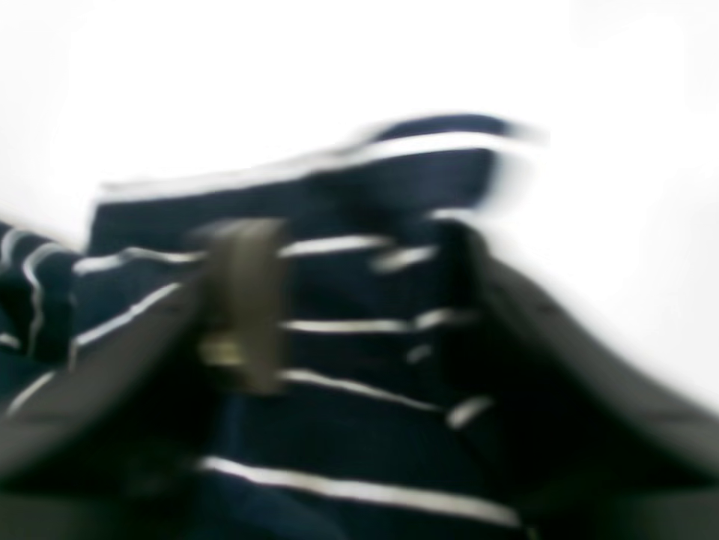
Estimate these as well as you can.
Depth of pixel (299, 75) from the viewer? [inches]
about 6.2 inches

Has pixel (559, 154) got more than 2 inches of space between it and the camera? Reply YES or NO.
YES

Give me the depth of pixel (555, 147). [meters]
about 0.124 meters

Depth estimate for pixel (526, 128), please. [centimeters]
about 12.7 centimeters

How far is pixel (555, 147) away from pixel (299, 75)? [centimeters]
about 9.6 centimeters

